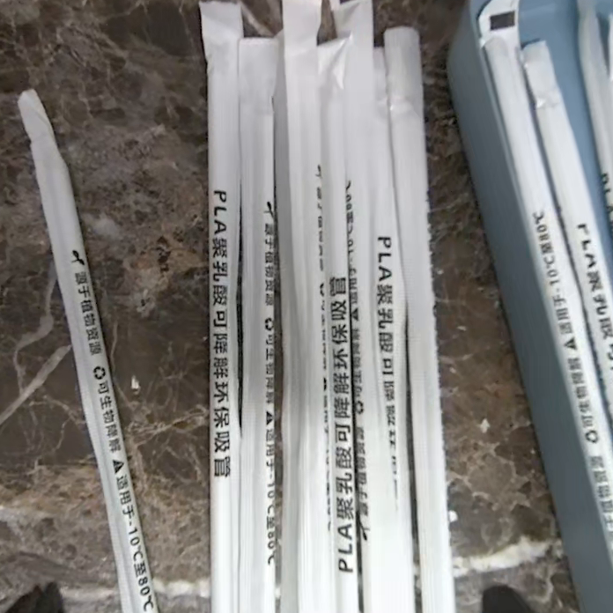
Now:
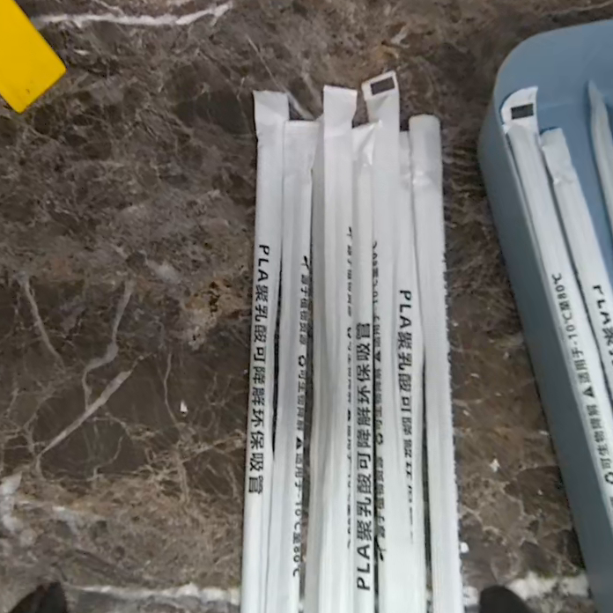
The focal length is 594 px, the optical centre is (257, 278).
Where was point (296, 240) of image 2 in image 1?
[257, 184]
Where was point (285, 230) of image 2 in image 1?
[244, 171]
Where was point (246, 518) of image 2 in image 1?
[213, 503]
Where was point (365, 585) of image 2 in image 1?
[348, 566]
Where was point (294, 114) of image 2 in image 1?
[249, 30]
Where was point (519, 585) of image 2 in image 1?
[511, 551]
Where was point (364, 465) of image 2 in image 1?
[343, 438]
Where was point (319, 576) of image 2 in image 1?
[297, 561]
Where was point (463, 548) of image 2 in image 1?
[452, 517]
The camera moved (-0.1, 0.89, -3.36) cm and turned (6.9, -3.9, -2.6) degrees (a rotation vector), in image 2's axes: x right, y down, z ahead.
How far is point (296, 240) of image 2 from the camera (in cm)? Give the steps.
Same point in image 1: (257, 184)
Lens distortion: small, but non-square pixels can throw off triangulation
Depth ~ 24.1 cm
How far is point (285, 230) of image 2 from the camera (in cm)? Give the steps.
Same point in image 1: (244, 171)
Lens distortion: small, but non-square pixels can throw off triangulation
Depth ~ 24.3 cm
